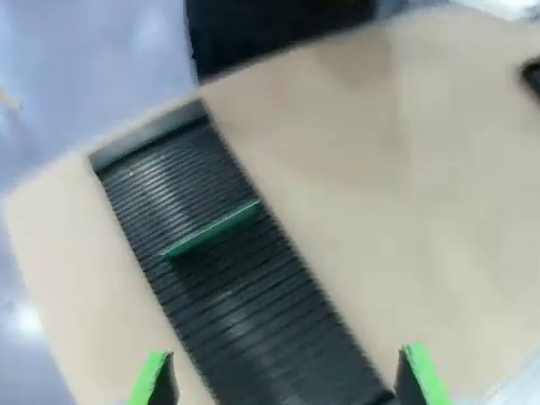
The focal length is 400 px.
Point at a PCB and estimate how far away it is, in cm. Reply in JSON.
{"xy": [212, 230], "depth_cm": 46.2}
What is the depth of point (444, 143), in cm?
57.9
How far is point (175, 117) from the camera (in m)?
0.507
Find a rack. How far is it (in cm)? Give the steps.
Location: (240, 303)
Edge pixels: (171, 322), (291, 244)
Apparent size = √((291 − 171)² + (322 − 244)²) = 143 px
Real size ≈ 17.1 cm
Depth = focal length × real size ÷ apparent size = 400 × 17.1 ÷ 143 = 47.8 cm
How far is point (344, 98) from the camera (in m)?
0.591
